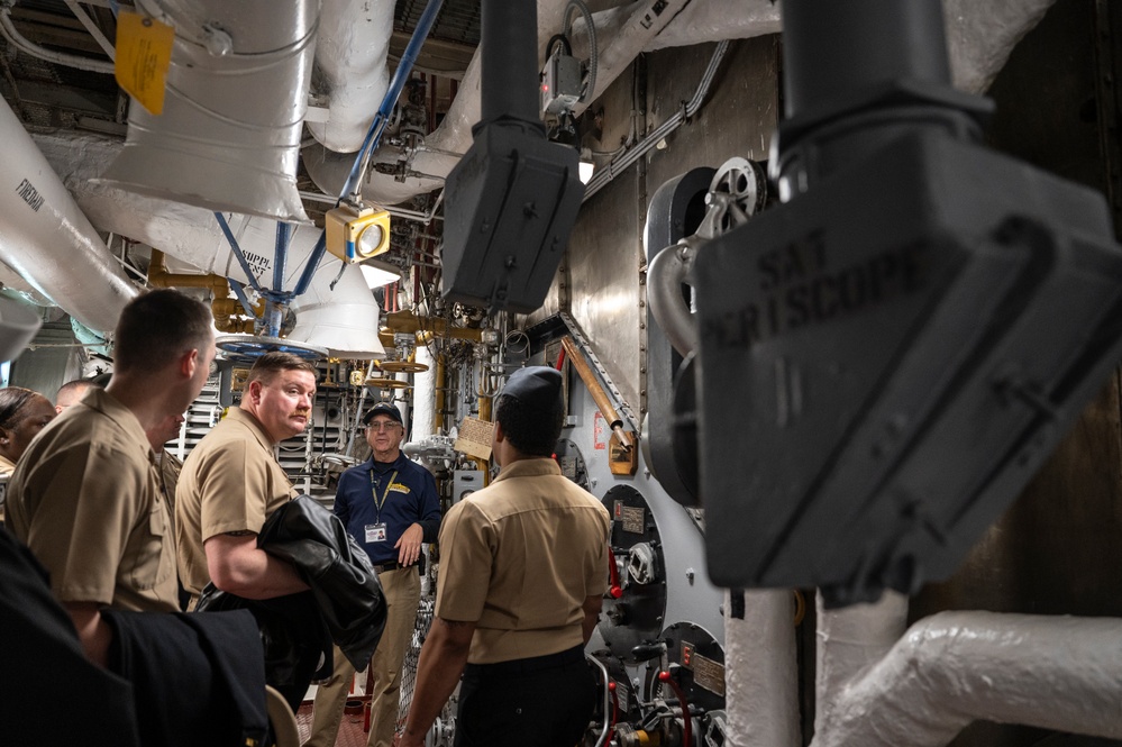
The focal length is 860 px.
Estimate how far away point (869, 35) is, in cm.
67.4
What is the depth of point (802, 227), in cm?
64.7
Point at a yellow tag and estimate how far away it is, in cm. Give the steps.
Position in the image: (143, 58)
Endpoints: (138, 14), (149, 112)
Size in the image = √((149 - 138)² + (112 - 14)²) = 99 px
Real size ≈ 15.0 cm
Distance = focal length · real size / size in the image = 860 · 15.0 / 99 = 130.3 cm
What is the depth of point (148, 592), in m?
1.219
